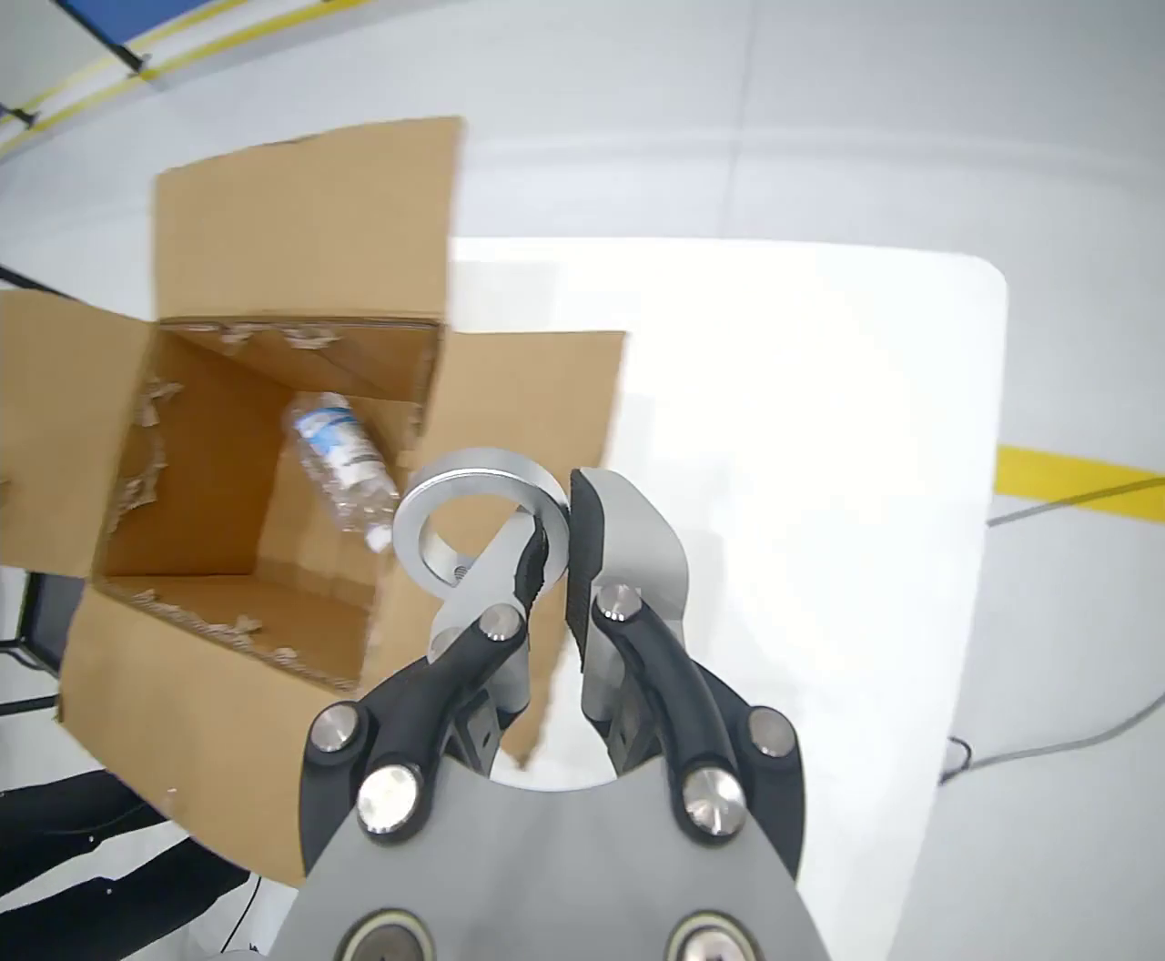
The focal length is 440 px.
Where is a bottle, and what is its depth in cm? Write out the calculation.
Position in the image: (339, 459)
Endpoints: (319, 489), (379, 453)
Apparent size = √((379 − 319)² + (489 − 453)²) = 70 px
Real size ≈ 7.0 cm
Distance from the camera = focal length × real size ÷ apparent size = 440 × 7.0 ÷ 70 = 44.0 cm
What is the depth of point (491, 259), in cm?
46.7
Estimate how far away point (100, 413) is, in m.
0.340
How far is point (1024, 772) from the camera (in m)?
0.692
